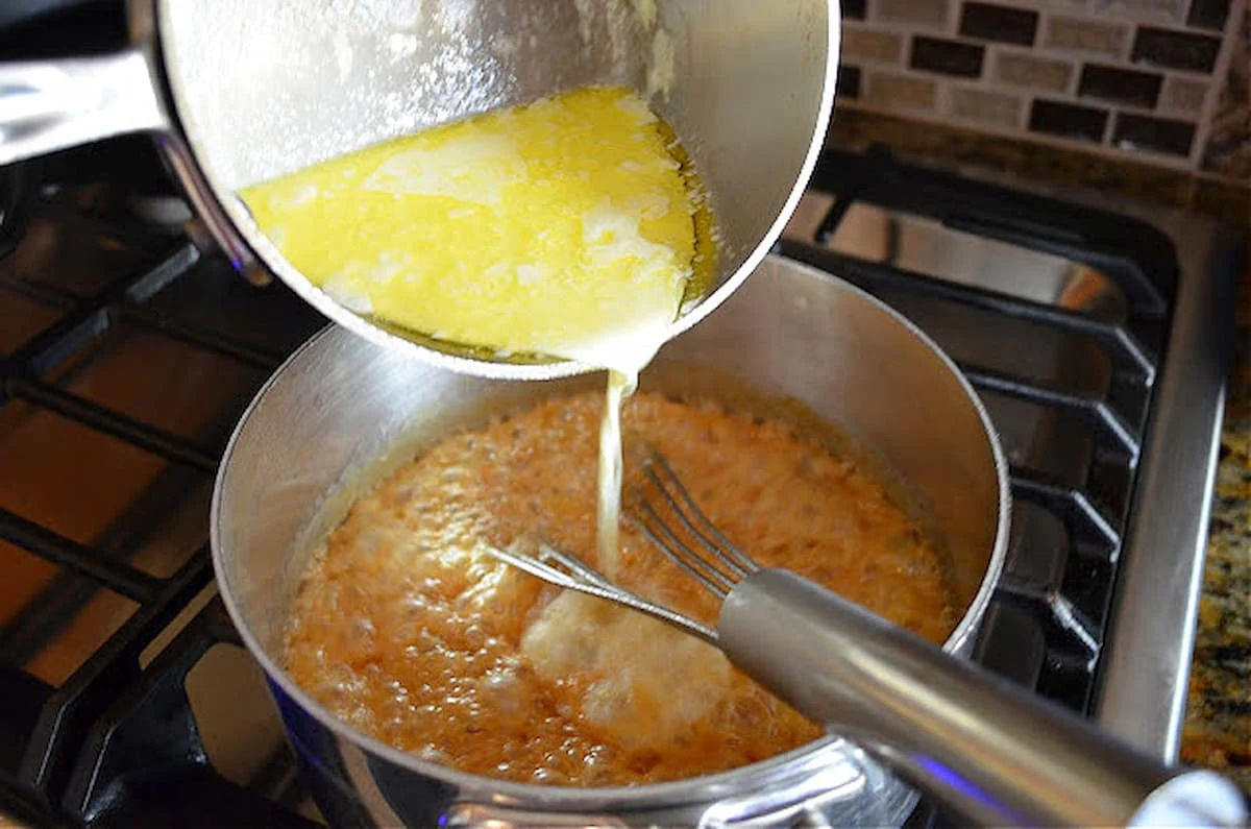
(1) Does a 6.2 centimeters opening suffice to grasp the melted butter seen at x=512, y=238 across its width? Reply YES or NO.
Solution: NO
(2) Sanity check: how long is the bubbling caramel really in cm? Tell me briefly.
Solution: My estimate is 17 centimeters.
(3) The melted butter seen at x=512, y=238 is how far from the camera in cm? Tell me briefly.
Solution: I'd say 48 centimeters.
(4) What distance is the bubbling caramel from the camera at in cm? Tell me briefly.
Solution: Depth: 52 centimeters.
